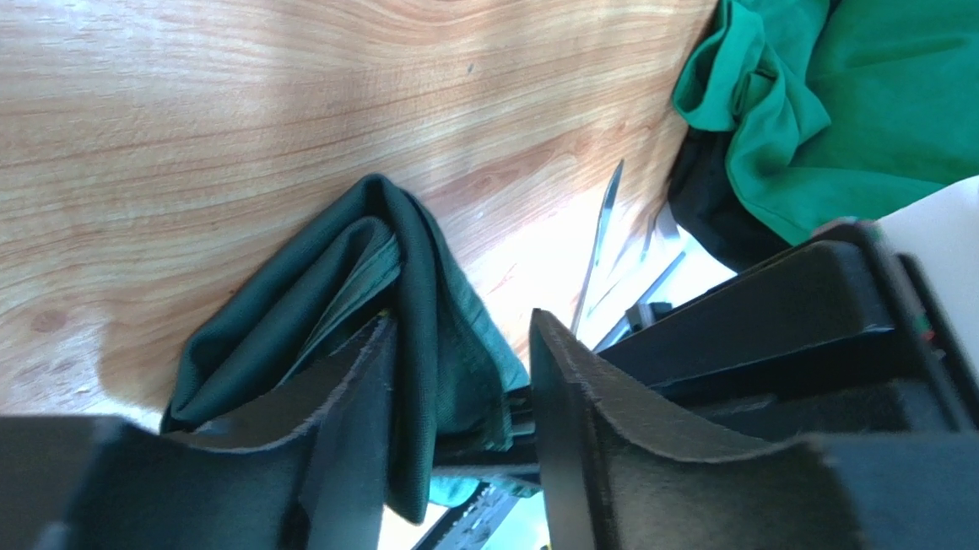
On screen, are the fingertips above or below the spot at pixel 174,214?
below
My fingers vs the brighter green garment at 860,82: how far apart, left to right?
30.7 centimetres to the right
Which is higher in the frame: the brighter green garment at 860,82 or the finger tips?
the brighter green garment at 860,82
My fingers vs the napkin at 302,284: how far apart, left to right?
4.1 centimetres to the left
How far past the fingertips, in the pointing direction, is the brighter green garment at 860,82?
29.9 centimetres
